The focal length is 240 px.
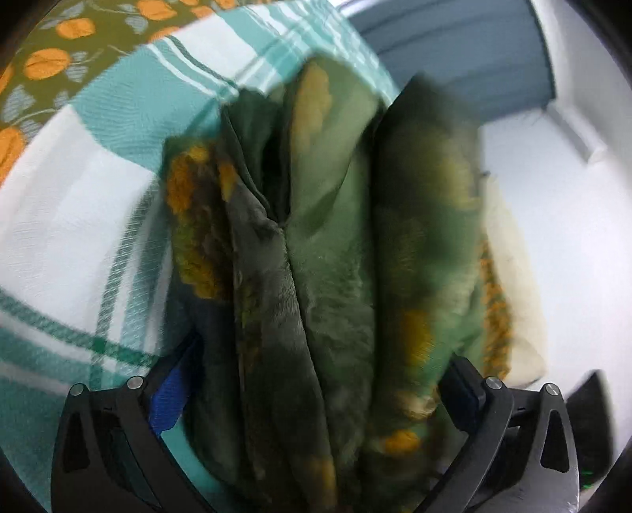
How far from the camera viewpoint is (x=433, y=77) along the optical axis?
1.54 metres

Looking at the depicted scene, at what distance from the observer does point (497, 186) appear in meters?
1.50

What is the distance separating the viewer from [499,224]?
1.35 meters

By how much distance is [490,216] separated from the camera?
1422 mm

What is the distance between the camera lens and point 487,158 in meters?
1.80

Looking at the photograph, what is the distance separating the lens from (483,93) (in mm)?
1606

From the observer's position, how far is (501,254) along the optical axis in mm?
1240

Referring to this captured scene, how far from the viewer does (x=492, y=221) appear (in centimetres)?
139.3
